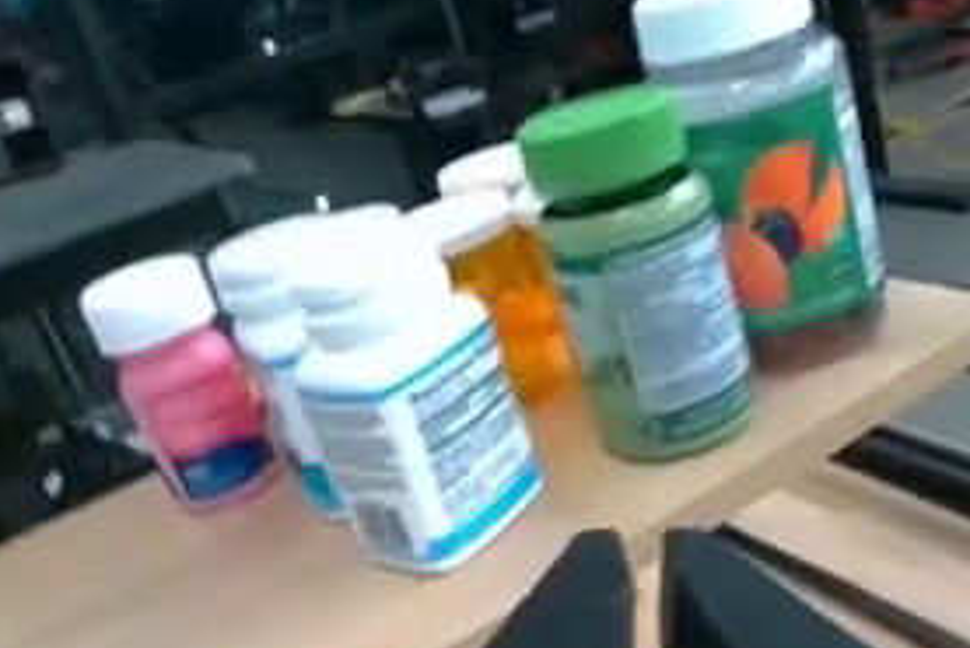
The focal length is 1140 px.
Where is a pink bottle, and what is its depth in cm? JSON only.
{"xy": [183, 380], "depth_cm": 36.5}
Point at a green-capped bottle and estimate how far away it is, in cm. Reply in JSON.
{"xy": [649, 274], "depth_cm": 30.3}
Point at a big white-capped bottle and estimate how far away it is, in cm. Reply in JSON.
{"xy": [775, 148], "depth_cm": 32.5}
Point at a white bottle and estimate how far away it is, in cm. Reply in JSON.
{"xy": [404, 397], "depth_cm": 28.6}
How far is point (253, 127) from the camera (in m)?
3.51
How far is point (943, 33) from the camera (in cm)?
449.9
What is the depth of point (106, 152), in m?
1.42
